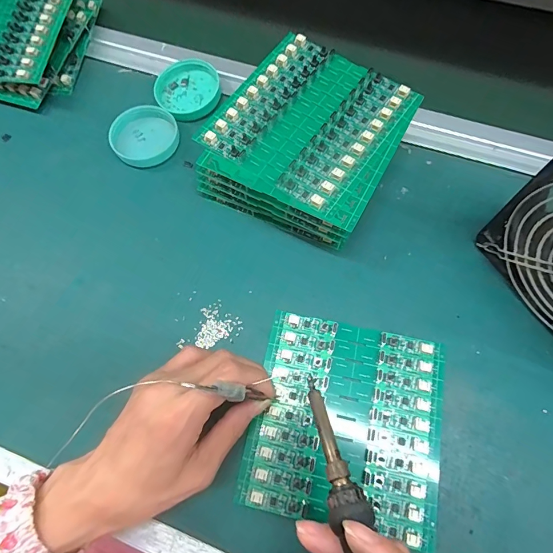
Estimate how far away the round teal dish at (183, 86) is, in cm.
38.2
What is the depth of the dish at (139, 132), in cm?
35.8
